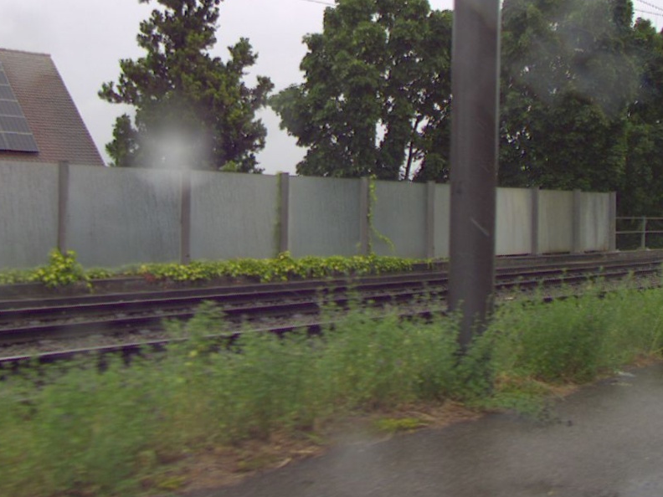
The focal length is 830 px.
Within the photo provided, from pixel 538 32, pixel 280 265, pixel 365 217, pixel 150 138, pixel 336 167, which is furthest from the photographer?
pixel 538 32

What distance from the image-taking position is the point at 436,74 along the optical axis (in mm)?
23061

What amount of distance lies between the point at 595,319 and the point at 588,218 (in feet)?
66.7

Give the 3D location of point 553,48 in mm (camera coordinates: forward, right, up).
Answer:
(27284, 6870, 6077)

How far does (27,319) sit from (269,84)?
17667 millimetres

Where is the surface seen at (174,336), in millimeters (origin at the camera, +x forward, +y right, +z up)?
(9019, -1727, -932)

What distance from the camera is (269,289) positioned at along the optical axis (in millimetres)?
14907

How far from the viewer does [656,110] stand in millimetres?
35397

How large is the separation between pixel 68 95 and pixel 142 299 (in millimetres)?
21487

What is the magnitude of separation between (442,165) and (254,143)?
6.92 metres

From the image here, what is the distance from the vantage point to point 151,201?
14104 millimetres

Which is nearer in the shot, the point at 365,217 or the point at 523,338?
the point at 523,338

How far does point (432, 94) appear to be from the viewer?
71.3ft

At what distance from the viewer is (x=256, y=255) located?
52.4ft

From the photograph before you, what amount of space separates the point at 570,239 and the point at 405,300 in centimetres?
2042

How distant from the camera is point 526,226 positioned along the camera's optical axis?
23.6 metres

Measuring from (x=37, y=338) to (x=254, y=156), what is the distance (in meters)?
17.9

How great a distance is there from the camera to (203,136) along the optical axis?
26412 millimetres

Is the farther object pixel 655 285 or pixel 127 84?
pixel 127 84

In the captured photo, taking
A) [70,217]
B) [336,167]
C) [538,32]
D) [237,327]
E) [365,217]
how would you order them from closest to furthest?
[237,327] < [70,217] < [365,217] < [336,167] < [538,32]

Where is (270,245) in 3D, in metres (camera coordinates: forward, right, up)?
(16.31, -1.21, 0.06)

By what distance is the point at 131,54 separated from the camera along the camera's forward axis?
24871 millimetres

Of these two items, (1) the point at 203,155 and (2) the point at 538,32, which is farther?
(2) the point at 538,32
